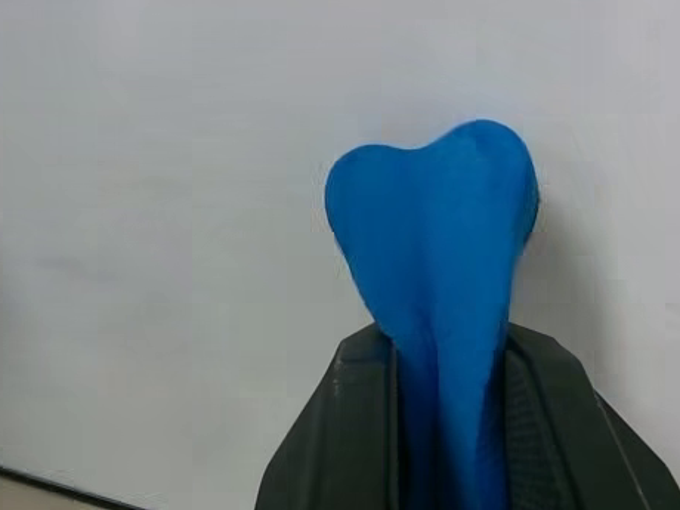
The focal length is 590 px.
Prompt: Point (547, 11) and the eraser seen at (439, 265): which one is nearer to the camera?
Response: the eraser seen at (439, 265)

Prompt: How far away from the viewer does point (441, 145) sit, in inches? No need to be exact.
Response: 4 inches

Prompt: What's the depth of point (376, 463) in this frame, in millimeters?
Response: 63 millimeters

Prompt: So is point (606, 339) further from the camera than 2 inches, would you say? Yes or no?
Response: yes

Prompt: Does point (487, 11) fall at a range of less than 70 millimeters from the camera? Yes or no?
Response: no

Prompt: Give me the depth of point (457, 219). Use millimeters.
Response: 89 millimeters

